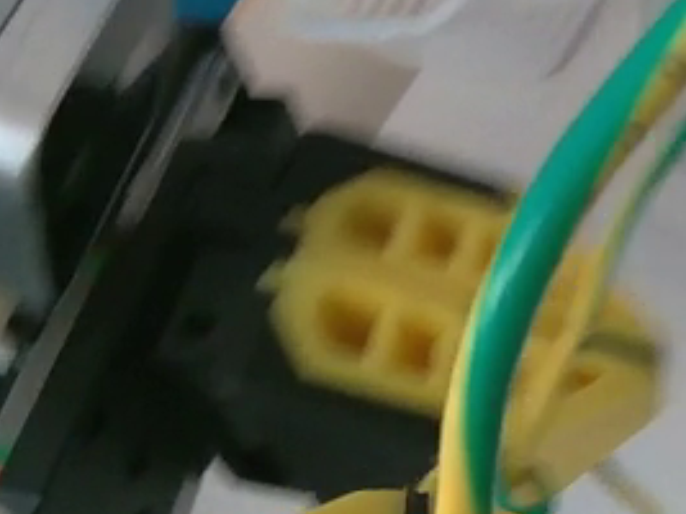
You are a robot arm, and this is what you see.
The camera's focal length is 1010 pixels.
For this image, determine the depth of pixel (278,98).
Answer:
approximately 211 mm
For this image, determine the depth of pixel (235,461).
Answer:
approximately 188 mm
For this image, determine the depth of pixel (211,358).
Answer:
approximately 157 mm
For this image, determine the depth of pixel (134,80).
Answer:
approximately 142 mm
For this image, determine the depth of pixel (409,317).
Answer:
approximately 159 mm
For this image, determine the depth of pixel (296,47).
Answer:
approximately 819 mm
